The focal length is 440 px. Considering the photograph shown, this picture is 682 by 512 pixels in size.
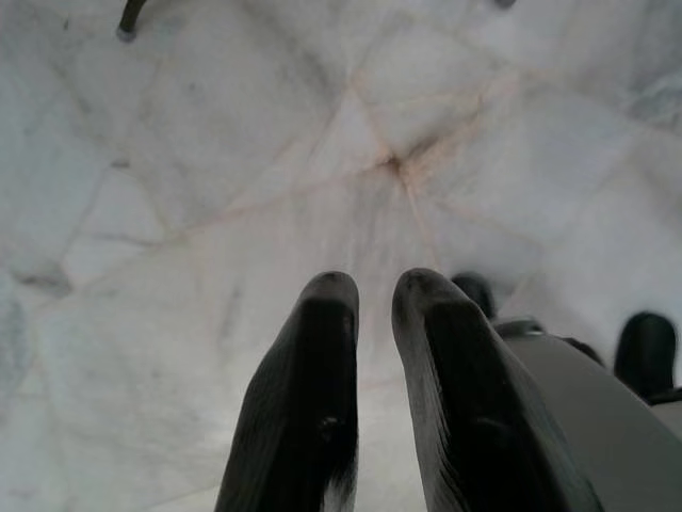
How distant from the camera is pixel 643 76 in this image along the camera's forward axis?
64.0 centimetres

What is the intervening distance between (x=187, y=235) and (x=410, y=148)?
38.9 centimetres

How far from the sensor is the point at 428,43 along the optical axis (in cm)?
68.1

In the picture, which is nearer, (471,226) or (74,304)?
(471,226)

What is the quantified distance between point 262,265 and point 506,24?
0.535 m

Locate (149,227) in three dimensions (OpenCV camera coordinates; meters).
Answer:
(-0.328, -0.048, 0.733)

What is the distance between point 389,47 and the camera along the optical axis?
688mm

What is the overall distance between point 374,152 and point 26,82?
2.313 feet

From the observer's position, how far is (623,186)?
0.636 meters

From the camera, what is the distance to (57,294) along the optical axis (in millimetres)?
763

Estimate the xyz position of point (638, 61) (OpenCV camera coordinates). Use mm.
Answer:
(438, -290, 642)

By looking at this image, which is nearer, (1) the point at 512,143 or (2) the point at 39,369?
(1) the point at 512,143

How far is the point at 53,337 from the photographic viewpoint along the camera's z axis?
29.81 inches

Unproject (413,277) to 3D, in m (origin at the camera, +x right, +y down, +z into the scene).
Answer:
(0.015, 0.005, 0.093)

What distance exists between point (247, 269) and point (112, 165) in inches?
12.47

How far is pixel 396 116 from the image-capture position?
0.681 metres

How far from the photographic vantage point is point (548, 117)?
2.142ft

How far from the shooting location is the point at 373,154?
683mm

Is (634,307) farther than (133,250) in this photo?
No

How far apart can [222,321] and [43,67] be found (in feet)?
2.036

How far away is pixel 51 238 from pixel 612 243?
932mm
